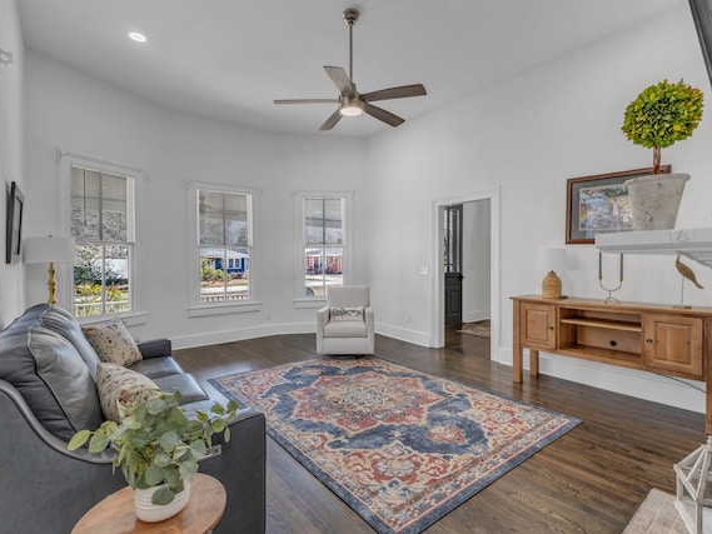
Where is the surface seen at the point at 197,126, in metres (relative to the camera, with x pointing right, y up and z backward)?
(-2.31, 2.04, -5.45)

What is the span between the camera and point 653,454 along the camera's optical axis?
2437 mm

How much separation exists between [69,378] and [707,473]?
7.21 ft

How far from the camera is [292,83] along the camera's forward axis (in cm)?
451

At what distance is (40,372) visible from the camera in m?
1.27

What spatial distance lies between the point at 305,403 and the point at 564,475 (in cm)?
199

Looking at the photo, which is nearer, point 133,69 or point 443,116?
point 133,69

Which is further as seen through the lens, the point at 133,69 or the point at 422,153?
the point at 422,153

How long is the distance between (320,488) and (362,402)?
3.93 feet

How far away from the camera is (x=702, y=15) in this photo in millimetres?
862

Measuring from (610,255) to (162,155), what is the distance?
18.0 feet

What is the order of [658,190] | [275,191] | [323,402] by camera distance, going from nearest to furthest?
1. [658,190]
2. [323,402]
3. [275,191]

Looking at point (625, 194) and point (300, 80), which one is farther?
point (300, 80)

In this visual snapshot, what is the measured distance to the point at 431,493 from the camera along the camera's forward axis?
206 cm

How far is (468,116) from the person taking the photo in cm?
489

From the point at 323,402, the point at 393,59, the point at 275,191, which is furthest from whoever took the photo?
the point at 275,191

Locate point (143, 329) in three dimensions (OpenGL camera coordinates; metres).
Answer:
(-2.79, -0.82, -4.90)

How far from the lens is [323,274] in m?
6.51

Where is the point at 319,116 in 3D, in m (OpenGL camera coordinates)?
(-0.54, 2.20, -5.51)

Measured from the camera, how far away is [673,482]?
6.97ft

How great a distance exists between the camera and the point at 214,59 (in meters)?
3.95

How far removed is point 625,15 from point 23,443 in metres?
4.85

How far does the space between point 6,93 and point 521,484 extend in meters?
4.18
